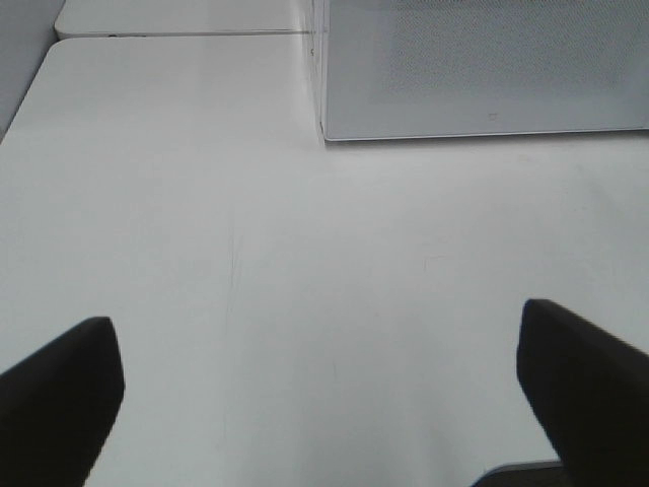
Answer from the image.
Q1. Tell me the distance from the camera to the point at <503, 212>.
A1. approximately 48.1 centimeters

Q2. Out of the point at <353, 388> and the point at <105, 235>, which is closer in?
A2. the point at <353, 388>

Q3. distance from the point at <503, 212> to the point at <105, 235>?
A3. approximately 37.3 centimeters

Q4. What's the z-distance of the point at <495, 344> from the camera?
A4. approximately 39.3 centimeters

